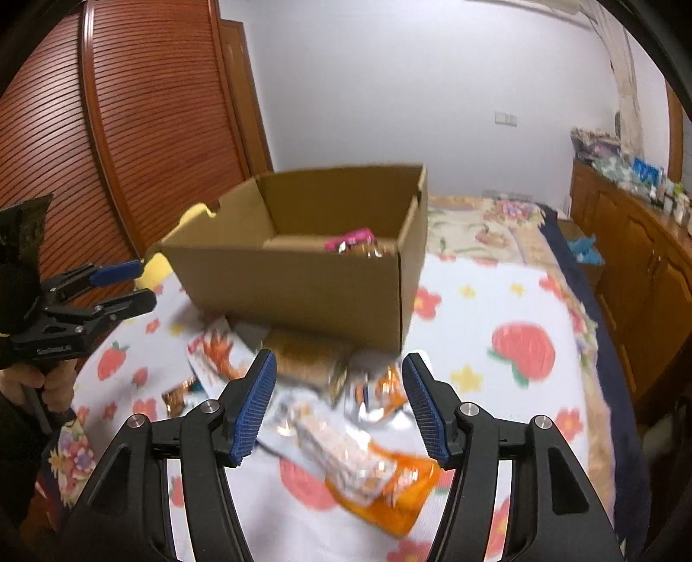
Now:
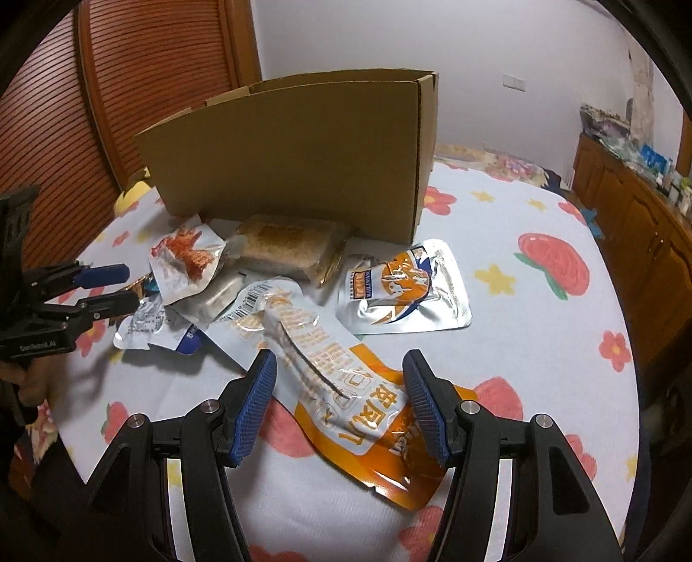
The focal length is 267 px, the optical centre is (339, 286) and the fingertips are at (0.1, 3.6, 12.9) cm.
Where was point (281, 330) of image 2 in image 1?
[307, 435]
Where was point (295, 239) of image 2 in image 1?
[311, 360]
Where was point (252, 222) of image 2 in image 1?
[276, 340]
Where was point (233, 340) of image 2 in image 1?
[276, 441]
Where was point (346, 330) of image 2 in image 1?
[352, 427]
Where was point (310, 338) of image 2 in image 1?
[330, 437]
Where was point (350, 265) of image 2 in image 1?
[353, 378]
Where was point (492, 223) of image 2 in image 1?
[471, 321]
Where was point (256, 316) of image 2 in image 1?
[289, 423]
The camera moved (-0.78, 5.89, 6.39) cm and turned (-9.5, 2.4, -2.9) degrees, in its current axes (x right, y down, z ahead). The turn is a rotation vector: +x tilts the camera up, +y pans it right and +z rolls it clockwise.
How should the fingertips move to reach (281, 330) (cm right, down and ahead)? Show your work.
Match in image 1: (307, 435)
Lens distortion: too large to triangulate
Depth by eye ≈ 13.6 cm
Right of the camera = (x − centre x) × depth ÷ focal length = (281 − 339) × 13.6 ÷ 267 = -3.0 cm
Down from the camera = (y − centre y) × depth ÷ focal length = (330 − 286) × 13.6 ÷ 267 = 2.2 cm
Offset = (right, down, depth) − fingertips = (-3.0, 2.2, 13.6) − (0.1, 3.6, 12.9) = (-3.1, -1.4, 0.7) cm
Between the fingers? maybe
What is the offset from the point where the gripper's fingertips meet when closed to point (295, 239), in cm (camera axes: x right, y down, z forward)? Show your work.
Match in image 1: (311, 360)
Lens distortion: small
Corrected for the turn = (311, 360) rotated by (9.5, -2.4, 2.9) degrees = (298, 313)
Shift in y = 313 − 239 = 74 px
Pixels from centre = 313 − 286 = 27 px
Depth = (focal length × move down − pixels from centre × move ahead) ÷ shift = (267 × 5.89 − 27 × 6.39) ÷ 74 = (1572.63 − 172.53) ÷ 74 = 1400.1 ÷ 74 = 18.9 cm
Right of the camera = (x − centre x) × depth ÷ focal length = (295 − 339) × 18.9 ÷ 267 = -3.1 cm
Down from the camera = (y − centre y) × depth ÷ focal length = (239 − 286) × 18.9 ÷ 267 = -3.3 cm
Offset = (right, down, depth) − fingertips = (-3.1, -3.3, 18.9) − (0.1, 3.6, 12.9) = (-3.2, -6.9, 6.0) cm
Between the fingers? no
